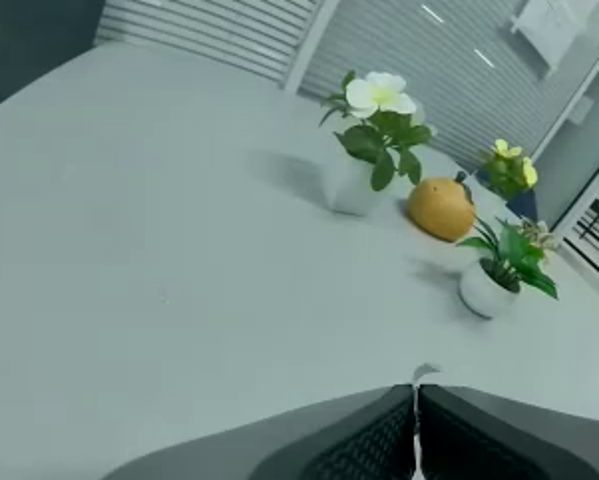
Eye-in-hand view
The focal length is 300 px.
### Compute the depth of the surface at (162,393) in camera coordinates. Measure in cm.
around 13.6 cm

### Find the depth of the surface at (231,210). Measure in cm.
around 26.7 cm

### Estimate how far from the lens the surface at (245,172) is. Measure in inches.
around 12.9 in

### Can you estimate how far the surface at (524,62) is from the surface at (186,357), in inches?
around 48.5 in

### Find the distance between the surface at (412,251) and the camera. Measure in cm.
around 31.6 cm

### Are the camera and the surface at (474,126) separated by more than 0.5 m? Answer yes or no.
yes

